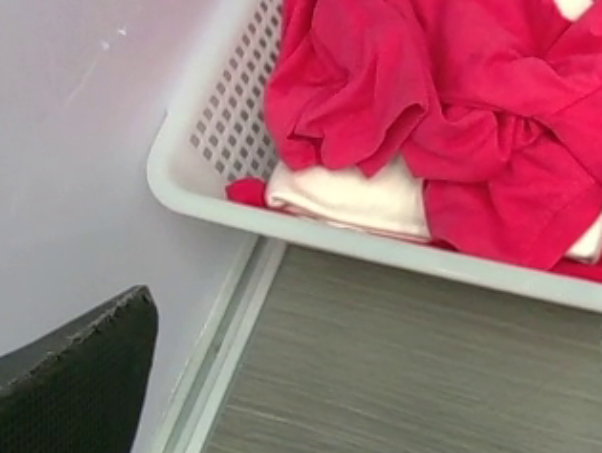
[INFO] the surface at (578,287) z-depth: 0.347 m
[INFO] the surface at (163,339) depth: 0.509 m
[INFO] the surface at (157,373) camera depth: 0.503 m
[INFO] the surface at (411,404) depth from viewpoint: 0.449 m
